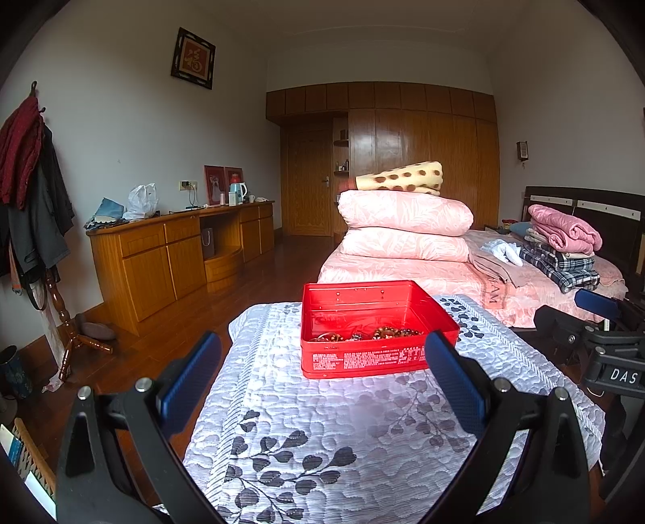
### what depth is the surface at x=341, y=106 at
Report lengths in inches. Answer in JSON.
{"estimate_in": 125.1}

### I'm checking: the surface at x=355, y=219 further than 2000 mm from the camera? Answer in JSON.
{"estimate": false}

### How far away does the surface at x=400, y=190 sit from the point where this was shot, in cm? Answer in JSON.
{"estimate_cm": 111.7}

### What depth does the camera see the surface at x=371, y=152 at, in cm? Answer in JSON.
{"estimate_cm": 329.7}

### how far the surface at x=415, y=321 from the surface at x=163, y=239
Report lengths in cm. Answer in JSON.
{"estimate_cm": 159.0}

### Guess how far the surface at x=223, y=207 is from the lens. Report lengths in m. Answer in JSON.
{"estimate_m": 2.048}

